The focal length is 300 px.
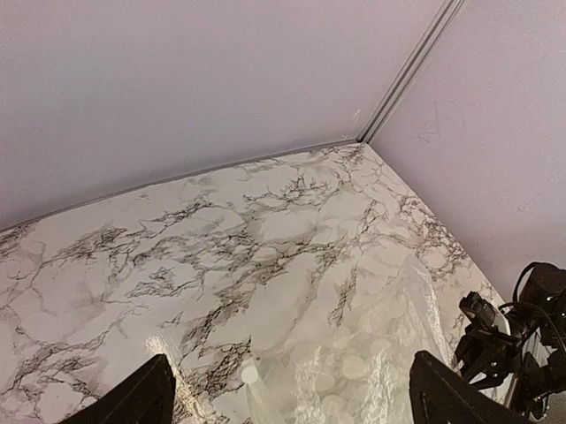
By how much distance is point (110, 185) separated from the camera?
1.316 ft

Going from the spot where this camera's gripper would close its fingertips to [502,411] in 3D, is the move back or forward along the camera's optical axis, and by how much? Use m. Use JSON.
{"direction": "back", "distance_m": 0.043}

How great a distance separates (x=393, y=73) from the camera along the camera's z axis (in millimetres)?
677

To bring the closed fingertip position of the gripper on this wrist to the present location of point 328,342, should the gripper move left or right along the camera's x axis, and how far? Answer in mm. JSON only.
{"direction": "right", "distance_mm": 54}

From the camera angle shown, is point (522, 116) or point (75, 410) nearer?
point (75, 410)

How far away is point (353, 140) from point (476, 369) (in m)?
0.671

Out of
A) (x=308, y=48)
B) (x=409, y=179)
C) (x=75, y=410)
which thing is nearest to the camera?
(x=75, y=410)

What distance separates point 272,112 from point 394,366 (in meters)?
0.480

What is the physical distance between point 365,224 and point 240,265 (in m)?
0.280

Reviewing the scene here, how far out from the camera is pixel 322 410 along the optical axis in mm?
319

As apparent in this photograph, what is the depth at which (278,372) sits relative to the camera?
1.098 feet

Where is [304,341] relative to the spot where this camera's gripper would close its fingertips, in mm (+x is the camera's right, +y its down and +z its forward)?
(21, 112, 283)

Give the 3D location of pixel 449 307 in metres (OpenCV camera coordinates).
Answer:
(0.323, 0.180, 0.521)

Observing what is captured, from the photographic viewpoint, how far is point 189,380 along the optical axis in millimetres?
290

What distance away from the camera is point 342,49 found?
499 mm

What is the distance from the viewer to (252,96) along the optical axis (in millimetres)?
465

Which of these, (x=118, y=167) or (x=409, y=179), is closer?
(x=118, y=167)

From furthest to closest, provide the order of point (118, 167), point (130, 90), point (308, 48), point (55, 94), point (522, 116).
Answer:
point (522, 116) → point (308, 48) → point (118, 167) → point (130, 90) → point (55, 94)

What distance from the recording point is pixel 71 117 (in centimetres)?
28.2

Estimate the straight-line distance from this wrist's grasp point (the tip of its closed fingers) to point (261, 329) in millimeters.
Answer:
289

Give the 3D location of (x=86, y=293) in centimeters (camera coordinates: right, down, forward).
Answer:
(-24.6, 9.2, 29.8)

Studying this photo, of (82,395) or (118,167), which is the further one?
(118,167)

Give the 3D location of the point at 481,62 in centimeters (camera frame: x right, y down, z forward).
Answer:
(46.6, -37.6, 54.9)

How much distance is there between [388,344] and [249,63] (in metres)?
0.481

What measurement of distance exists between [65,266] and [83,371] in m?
0.136

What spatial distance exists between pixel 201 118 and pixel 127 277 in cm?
25.9

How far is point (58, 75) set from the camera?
235 millimetres
